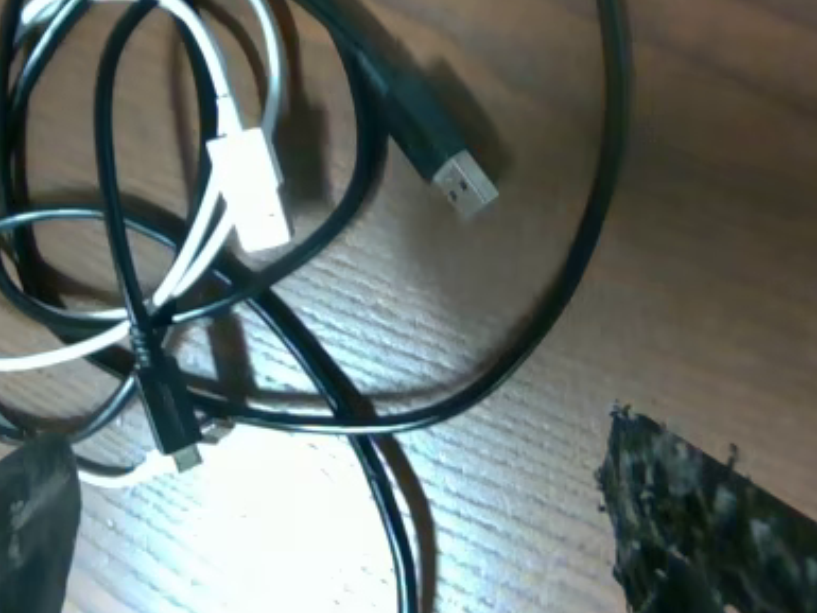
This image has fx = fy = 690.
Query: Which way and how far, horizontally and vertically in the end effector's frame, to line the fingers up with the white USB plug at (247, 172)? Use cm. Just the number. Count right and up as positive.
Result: [-1.7, 2.2]
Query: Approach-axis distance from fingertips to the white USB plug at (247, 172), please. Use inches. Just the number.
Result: 3.1
